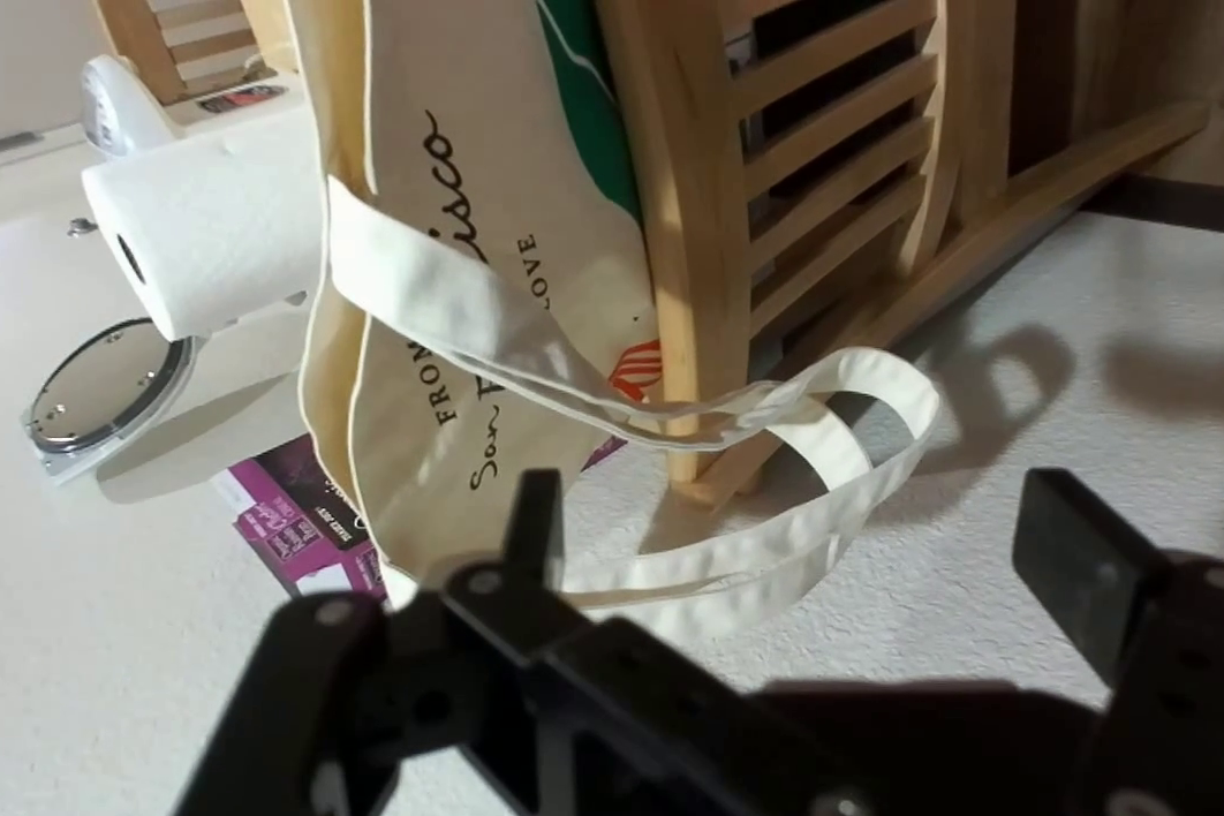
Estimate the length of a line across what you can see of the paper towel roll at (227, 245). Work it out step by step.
Physical size ≈ 13.4 cm
Endpoints: (193, 136), (248, 312)
Apparent size = √((248 − 193)² + (312 − 136)²) = 184 px
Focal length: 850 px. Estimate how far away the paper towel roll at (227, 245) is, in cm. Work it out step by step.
Depth = focal length × physical size / apparent size = 850 × 13.4 / 184 = 61.9 cm
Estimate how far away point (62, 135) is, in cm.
231.8
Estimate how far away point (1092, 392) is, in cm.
74.6
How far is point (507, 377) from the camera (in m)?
0.29
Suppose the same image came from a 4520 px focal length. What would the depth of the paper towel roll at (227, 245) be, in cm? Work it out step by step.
Depth = focal length × physical size / apparent size = 4520 × 13.4 / 184 = 329.2 cm
